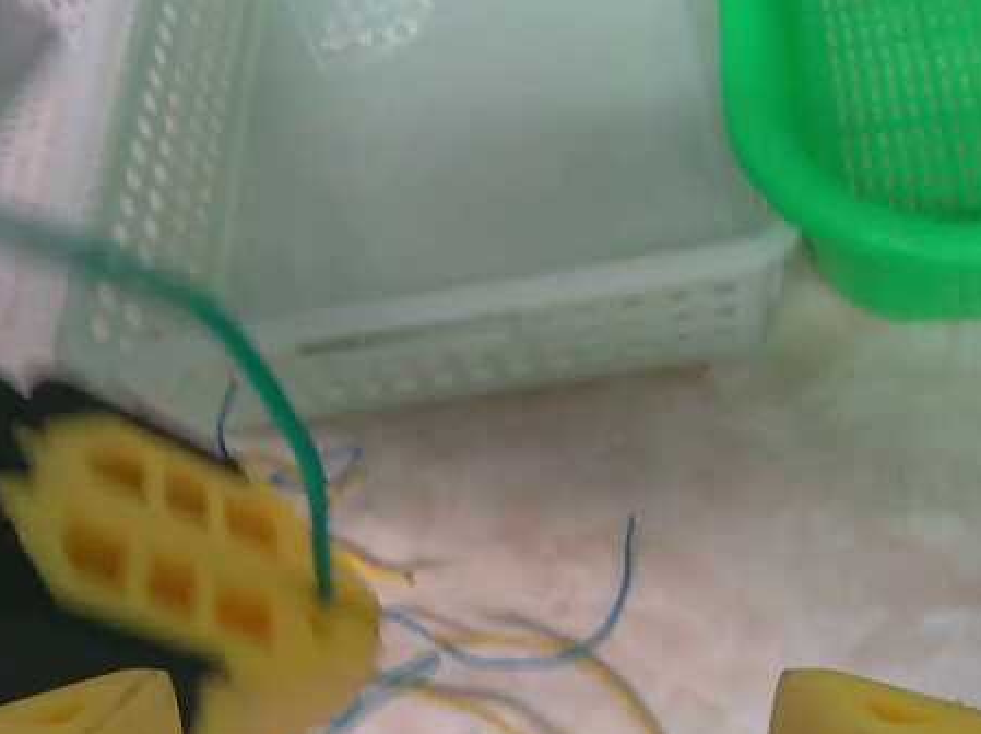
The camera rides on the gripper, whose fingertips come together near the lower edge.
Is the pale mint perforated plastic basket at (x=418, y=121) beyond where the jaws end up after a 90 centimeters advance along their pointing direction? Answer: No
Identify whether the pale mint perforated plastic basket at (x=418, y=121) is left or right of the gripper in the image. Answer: Left
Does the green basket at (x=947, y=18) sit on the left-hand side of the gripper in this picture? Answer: No
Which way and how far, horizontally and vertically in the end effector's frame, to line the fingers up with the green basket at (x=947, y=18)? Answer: Right by 20.2 centimeters, then up by 5.6 centimeters
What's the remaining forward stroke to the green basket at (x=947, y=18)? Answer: Around 32.2 centimeters
